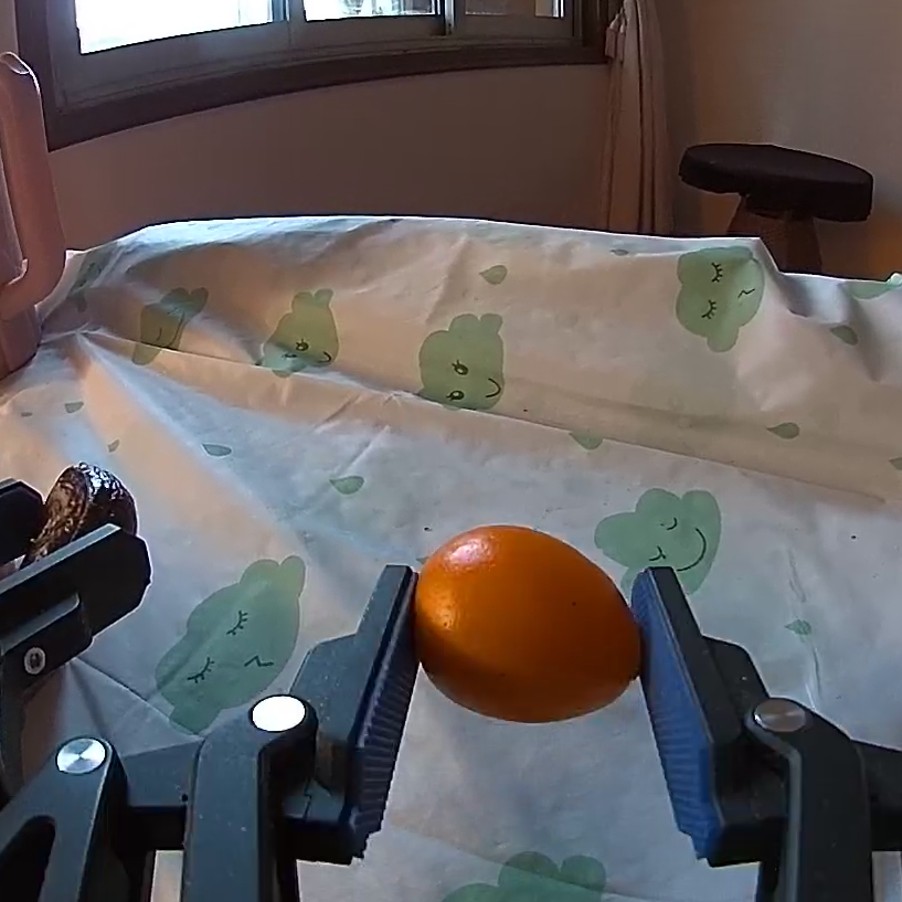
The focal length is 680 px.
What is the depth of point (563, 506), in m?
0.253
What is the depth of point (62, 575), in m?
0.101
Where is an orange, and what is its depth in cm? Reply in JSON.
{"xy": [523, 626], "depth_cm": 10.0}
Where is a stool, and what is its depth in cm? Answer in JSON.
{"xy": [787, 188], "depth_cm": 171.5}
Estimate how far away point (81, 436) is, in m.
0.292
